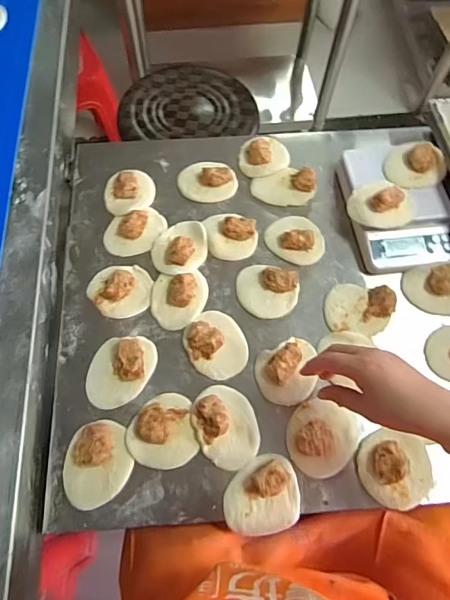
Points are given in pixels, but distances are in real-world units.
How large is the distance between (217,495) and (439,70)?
1.802 meters

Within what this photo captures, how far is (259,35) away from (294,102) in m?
0.315

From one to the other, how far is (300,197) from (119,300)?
34.4 centimetres

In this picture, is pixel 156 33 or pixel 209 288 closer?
pixel 209 288

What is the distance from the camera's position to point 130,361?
0.592 meters

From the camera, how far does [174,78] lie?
40.03 inches

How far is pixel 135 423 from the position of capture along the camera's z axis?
0.586m

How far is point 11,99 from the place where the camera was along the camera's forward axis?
735mm

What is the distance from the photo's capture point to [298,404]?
0.608 meters

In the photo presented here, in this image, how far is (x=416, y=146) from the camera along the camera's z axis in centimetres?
70.7

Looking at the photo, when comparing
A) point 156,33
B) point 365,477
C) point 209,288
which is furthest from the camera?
point 156,33

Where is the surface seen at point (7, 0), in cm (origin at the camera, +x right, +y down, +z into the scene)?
(-45.5, -62.7, 84.1)

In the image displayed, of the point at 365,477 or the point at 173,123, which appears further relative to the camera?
the point at 173,123

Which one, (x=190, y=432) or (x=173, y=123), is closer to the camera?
(x=190, y=432)

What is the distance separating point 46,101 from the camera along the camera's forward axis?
29.22 inches

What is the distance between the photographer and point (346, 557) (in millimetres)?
579

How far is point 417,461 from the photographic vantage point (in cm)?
58.4

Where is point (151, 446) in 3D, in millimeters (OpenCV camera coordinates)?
(-94, 182, 574)

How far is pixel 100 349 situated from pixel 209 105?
0.665 meters

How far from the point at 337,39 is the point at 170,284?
3.776 feet

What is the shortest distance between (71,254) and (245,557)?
1.565ft

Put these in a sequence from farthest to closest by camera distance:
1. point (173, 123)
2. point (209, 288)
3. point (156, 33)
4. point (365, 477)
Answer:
point (156, 33), point (173, 123), point (209, 288), point (365, 477)

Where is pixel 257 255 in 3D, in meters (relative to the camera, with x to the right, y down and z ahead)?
(0.051, -0.073, 0.697)
